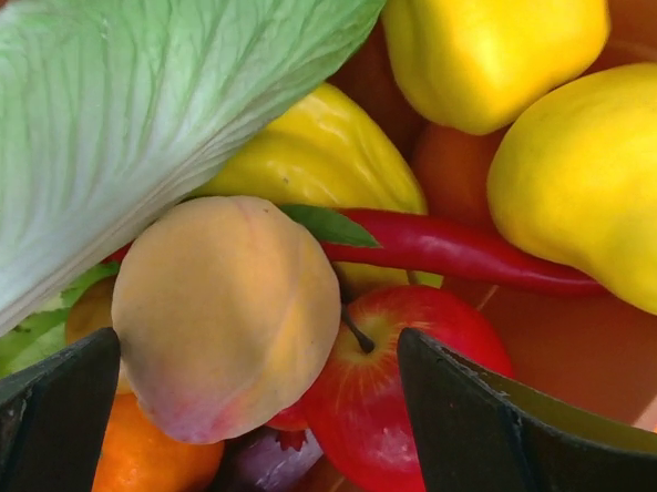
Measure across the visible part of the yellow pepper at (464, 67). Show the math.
True size ≈ 7.3 cm
Edges: (391, 67), (586, 67)
Size in the image = 586 - 391 = 195 px
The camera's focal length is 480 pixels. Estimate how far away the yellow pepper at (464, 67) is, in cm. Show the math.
Distance from the camera = focal length * true size / size in the image = 480 * 7.3 / 195 = 18.0 cm
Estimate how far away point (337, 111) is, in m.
0.207
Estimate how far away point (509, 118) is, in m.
0.176
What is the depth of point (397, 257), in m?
0.178
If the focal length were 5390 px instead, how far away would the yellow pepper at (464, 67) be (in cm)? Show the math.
Distance from the camera = focal length * true size / size in the image = 5390 * 7.3 / 195 = 201.8 cm
